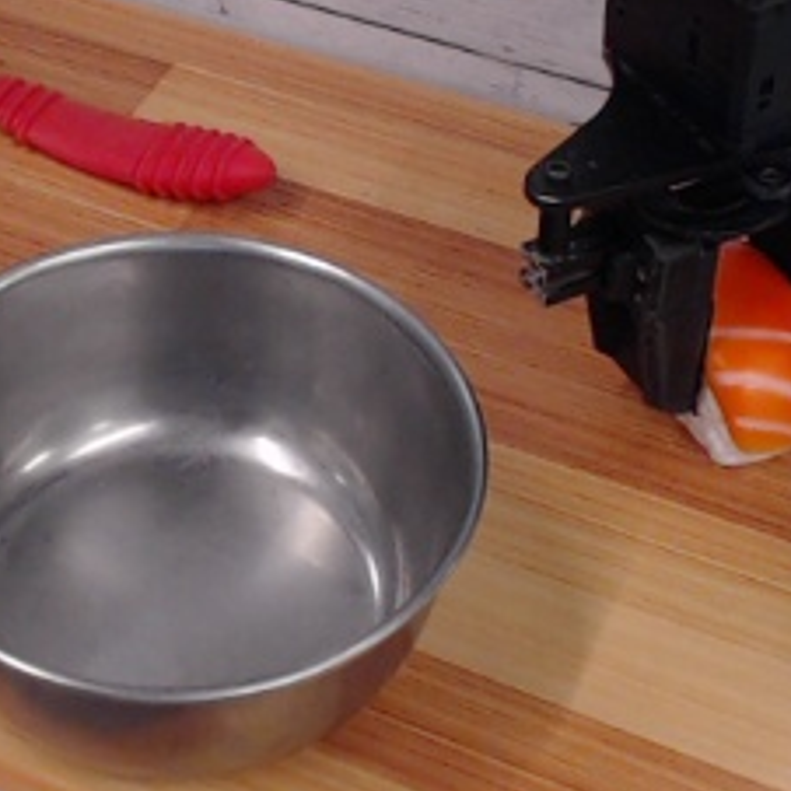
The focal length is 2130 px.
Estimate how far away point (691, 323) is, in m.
0.43
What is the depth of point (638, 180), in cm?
40.8
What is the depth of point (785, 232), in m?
0.46
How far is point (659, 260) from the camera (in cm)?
41.6
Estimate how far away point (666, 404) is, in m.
0.45
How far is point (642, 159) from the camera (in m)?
0.41
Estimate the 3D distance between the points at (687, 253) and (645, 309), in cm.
1.6
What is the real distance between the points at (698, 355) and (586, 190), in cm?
5.4
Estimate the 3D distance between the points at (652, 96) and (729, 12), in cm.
3.5
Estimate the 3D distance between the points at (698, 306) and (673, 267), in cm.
1.5
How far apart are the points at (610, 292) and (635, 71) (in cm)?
4.8
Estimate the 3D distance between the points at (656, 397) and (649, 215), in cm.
4.6
